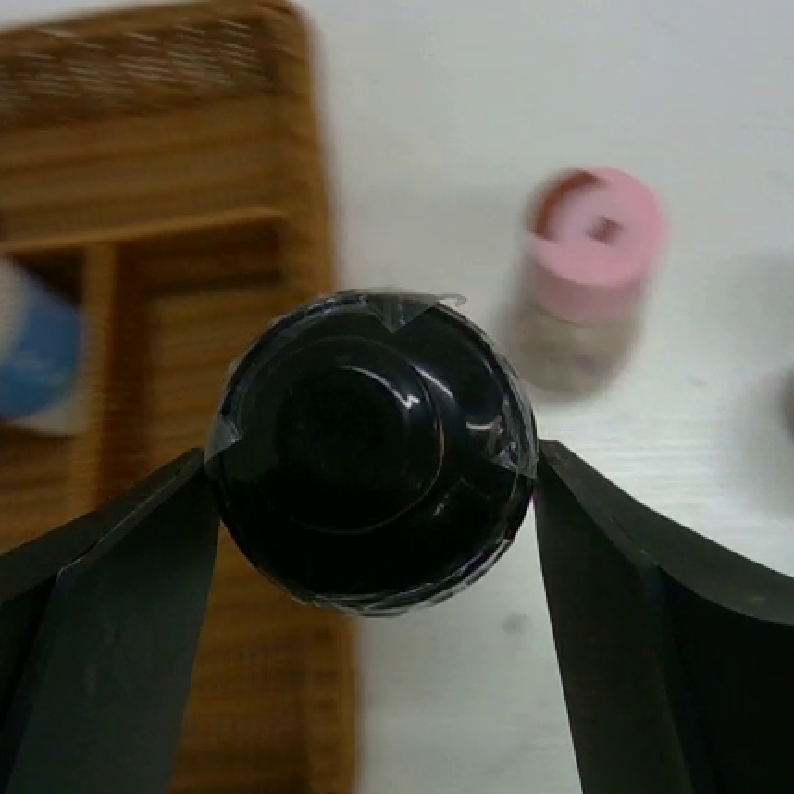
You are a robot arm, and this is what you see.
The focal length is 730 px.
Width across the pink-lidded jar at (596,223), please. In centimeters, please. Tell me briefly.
Roughly 4.2 cm.
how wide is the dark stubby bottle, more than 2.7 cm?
Yep
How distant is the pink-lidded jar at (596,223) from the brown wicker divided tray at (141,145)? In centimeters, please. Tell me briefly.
27.1 cm
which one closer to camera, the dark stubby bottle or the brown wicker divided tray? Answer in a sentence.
The closer one is the dark stubby bottle.
